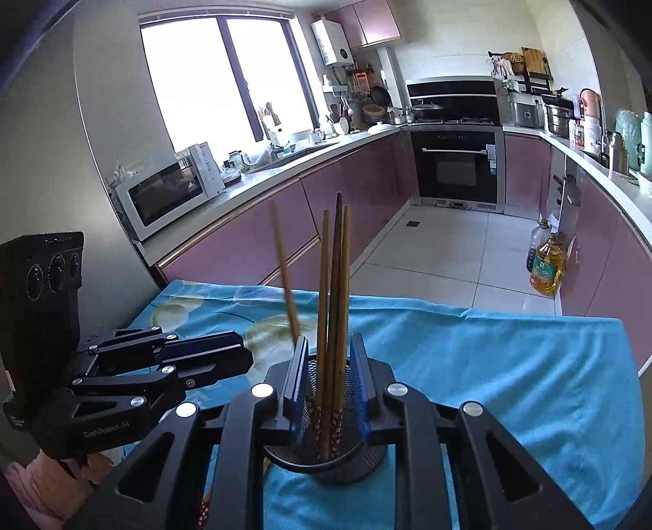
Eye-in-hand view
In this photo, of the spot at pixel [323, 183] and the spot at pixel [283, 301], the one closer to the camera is the spot at pixel [283, 301].
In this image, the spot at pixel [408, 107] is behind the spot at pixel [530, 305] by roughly 39 in.
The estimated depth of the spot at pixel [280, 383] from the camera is 4 in.
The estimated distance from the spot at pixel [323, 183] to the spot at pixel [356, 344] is 48 in.
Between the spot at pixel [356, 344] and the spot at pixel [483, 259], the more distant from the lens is the spot at pixel [483, 259].
